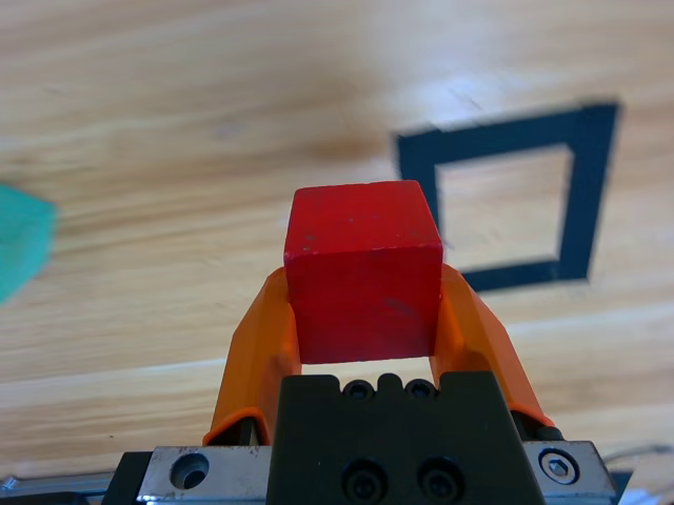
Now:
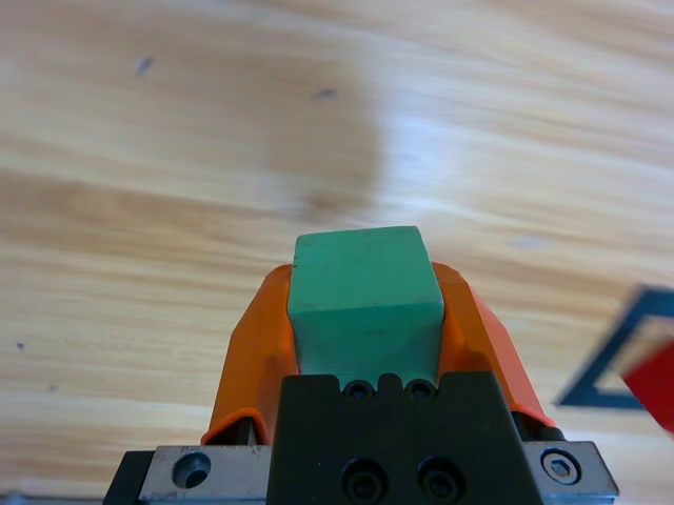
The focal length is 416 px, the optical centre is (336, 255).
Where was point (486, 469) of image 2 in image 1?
on the gripper
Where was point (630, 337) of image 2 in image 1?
[434, 198]
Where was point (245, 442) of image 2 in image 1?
on the gripper
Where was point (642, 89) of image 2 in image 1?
out of view
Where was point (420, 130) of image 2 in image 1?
[42, 62]
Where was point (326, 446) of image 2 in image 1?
on the gripper
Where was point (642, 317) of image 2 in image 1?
[429, 170]
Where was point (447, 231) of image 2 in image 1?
[142, 148]
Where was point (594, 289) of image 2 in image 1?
[341, 156]
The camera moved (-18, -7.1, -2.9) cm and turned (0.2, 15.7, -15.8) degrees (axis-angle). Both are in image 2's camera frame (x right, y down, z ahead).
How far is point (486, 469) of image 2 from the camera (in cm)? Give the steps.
Match in image 1: it moves with the camera, so can't triangulate
Depth ≈ 6.2 cm
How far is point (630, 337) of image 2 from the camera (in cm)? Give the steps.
Match in image 1: (434, 198)
Lens distortion: small
Corrected for the turn = (434, 198) rotated by (-0.2, -15.7, 15.8) degrees = (331, 214)
Disparity in x = 331 - 630 = -299 px
Pixels from centre = 331 - 336 = -5 px
Depth = (focal length * move right - pixels from centre * move ahead) / disparity = (416 * (-18) - (-5) * (-2.9)) / (-299) = (-7488 - 14.5) / (-299) = -7502.5 / (-299) = 25.1 cm
